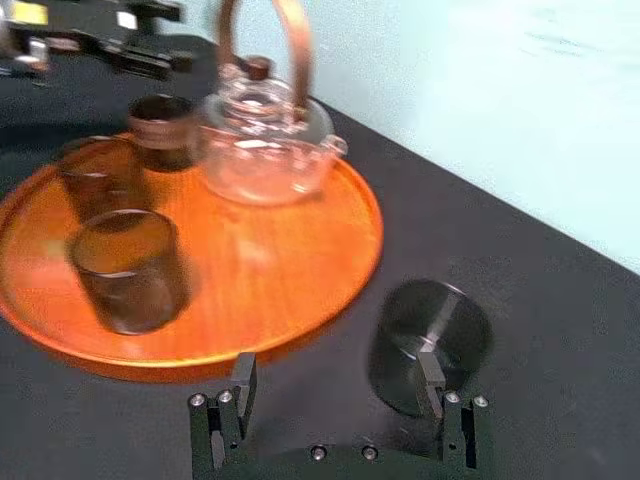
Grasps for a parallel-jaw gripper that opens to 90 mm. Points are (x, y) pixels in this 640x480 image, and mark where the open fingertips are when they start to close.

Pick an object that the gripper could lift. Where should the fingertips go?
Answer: [[62, 291], [196, 251]]

